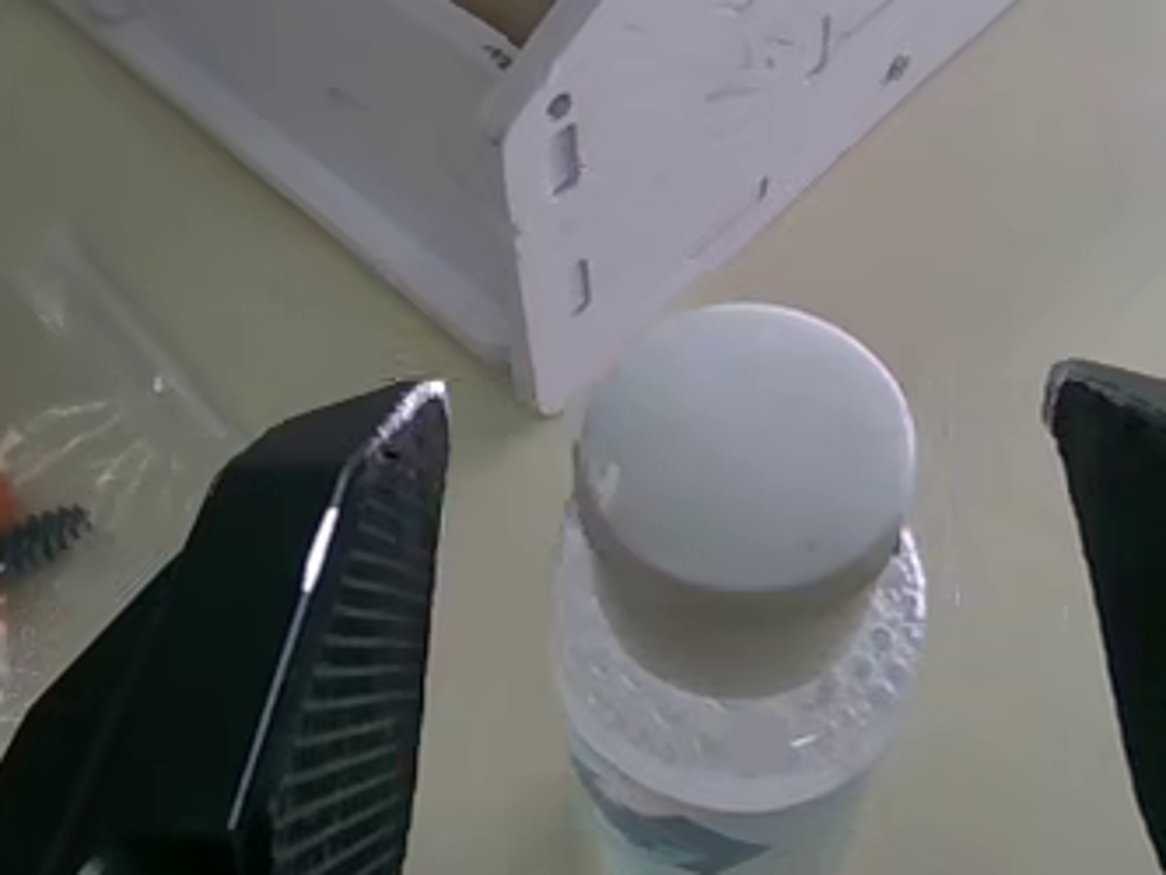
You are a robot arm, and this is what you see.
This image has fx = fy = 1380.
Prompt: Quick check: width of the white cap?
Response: Roughly 2.2 centimetres.

